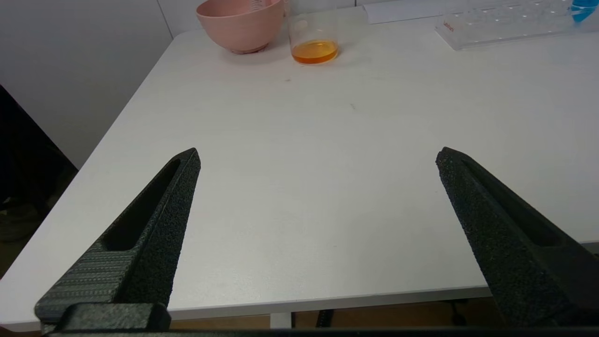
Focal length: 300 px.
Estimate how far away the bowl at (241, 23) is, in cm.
48.2
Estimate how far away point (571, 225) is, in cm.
22.2
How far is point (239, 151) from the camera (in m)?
0.334
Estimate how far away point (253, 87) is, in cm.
42.3
